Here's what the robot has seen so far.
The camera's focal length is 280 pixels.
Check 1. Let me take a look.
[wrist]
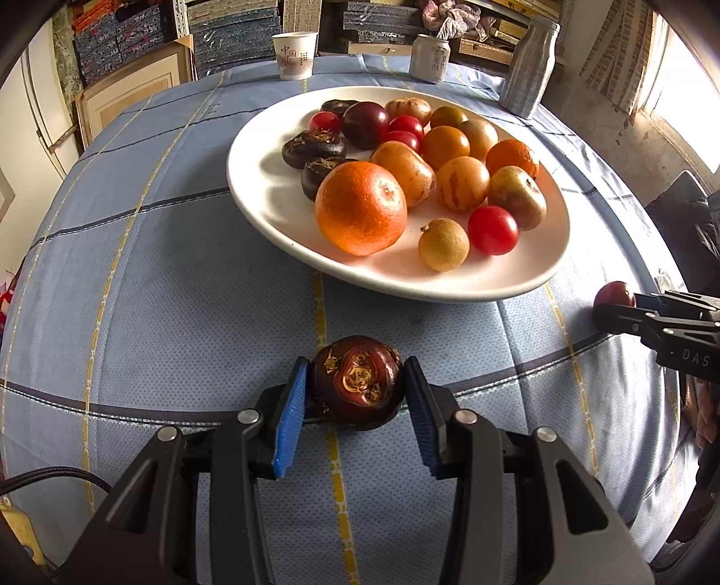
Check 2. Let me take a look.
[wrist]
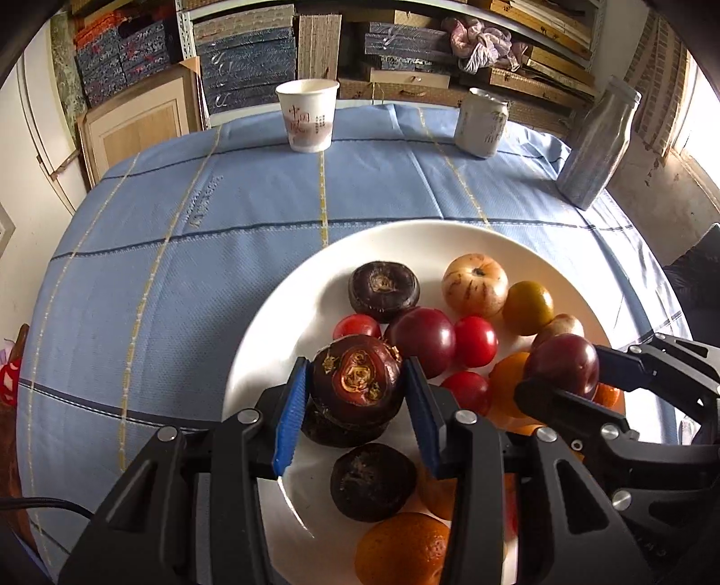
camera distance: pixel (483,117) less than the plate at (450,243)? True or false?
False
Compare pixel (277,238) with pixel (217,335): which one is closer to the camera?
Pixel (217,335) is nearer the lens.
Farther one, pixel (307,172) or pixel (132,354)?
That would be pixel (307,172).
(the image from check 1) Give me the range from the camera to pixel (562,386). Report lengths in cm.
The camera is 12.9 centimetres from pixel (562,386).
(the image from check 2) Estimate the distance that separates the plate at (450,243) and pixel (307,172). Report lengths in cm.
Just about 17.8 centimetres.
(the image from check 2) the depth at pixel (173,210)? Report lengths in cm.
About 24.1 centimetres.
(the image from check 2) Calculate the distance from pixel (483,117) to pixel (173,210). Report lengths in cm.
Estimated: 38.2 centimetres.
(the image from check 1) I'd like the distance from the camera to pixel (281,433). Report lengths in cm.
Its depth is about 7.2 centimetres.
